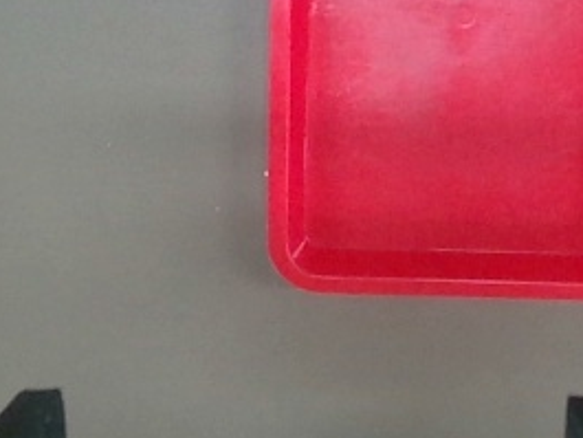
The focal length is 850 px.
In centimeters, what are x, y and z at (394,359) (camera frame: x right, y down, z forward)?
(7.9, 10.4, 65.5)

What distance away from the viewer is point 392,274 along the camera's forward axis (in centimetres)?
60.6

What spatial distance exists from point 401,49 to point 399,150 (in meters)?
0.072

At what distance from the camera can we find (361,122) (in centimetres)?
60.0

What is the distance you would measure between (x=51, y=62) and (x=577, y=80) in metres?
0.371

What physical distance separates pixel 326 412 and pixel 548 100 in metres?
0.290

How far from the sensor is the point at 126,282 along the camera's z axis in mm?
655

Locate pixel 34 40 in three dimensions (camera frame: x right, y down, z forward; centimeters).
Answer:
(-18.0, -12.6, 60.6)

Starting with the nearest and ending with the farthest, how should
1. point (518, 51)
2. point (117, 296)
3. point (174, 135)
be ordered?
point (518, 51) < point (174, 135) < point (117, 296)

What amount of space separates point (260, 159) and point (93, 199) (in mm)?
126

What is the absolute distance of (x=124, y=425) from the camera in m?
0.691

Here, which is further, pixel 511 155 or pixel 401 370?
pixel 401 370

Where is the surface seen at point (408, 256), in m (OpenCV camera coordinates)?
(0.085, 0.026, 0.620)

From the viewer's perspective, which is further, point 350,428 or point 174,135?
point 350,428

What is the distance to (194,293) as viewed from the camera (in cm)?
65.3

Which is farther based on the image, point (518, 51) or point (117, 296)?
point (117, 296)

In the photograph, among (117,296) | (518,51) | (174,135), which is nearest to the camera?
(518,51)

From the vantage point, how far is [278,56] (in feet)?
1.852

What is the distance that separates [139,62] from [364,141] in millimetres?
168

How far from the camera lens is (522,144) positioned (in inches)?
23.38

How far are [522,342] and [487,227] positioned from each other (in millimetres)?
95

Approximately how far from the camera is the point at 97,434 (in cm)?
69.5

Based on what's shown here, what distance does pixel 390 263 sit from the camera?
2.023 feet
